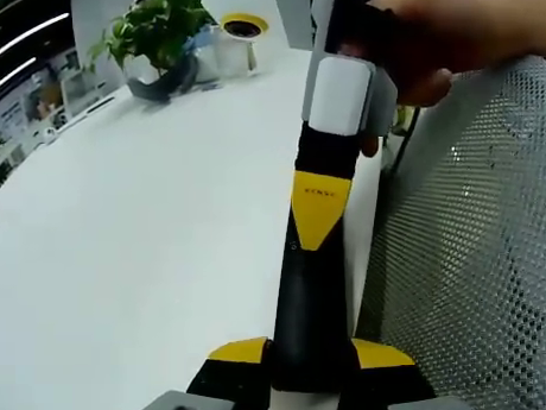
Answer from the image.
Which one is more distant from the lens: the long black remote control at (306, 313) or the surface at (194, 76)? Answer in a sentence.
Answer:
That would be the surface at (194, 76).
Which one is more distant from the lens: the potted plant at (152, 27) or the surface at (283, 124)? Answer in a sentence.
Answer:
That would be the potted plant at (152, 27).
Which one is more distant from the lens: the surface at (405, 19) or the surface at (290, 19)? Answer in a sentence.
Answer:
That would be the surface at (290, 19).
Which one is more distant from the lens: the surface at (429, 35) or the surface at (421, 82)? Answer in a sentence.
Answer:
That would be the surface at (421, 82).
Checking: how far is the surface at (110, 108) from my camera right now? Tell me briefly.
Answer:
About 61.5 centimetres from the camera.
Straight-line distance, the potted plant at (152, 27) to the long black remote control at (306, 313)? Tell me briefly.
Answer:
Estimated: 64.9 centimetres.
